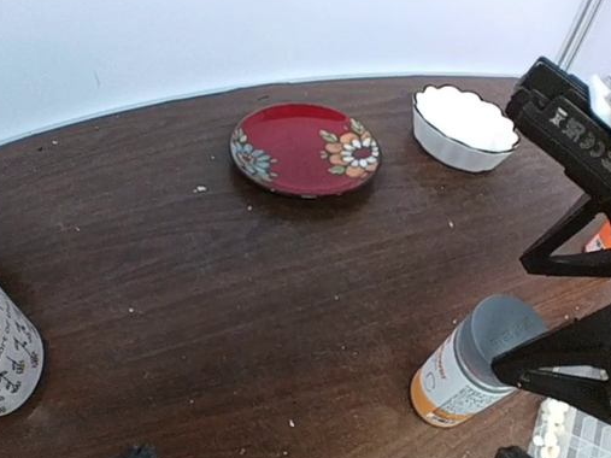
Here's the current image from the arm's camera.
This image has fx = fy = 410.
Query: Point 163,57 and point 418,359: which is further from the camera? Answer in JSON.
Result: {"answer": "point 163,57"}
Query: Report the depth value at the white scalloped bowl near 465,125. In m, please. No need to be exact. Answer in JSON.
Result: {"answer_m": 0.50}
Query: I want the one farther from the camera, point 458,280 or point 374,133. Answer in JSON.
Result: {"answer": "point 374,133"}
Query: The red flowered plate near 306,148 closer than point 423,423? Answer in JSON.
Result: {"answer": false}
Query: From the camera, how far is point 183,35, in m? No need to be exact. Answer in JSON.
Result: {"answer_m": 0.46}
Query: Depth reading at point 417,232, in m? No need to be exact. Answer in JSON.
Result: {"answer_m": 0.38}
